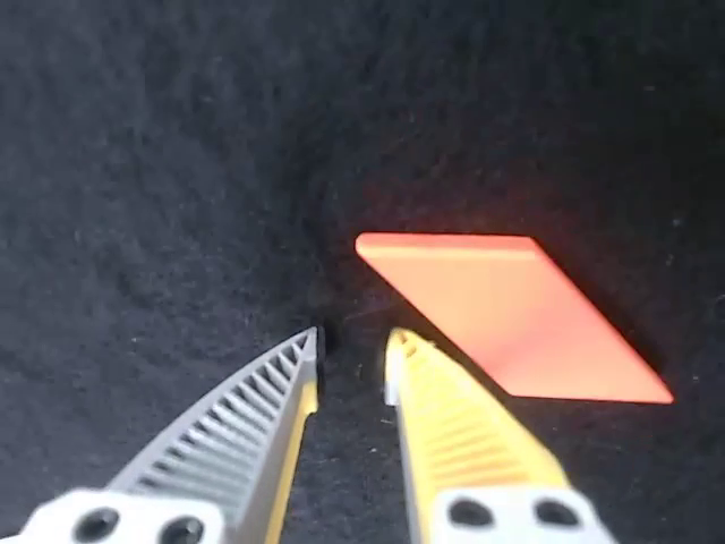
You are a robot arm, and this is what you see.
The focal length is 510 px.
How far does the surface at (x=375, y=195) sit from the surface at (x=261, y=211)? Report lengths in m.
0.026
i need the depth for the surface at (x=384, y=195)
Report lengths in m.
0.112
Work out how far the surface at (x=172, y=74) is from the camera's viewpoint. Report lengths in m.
0.099
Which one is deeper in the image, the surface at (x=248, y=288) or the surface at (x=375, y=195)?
surface at (x=248, y=288)
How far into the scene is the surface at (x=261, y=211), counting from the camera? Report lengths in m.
0.117
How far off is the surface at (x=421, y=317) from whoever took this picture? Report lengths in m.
0.134
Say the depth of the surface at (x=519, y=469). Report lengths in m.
0.086
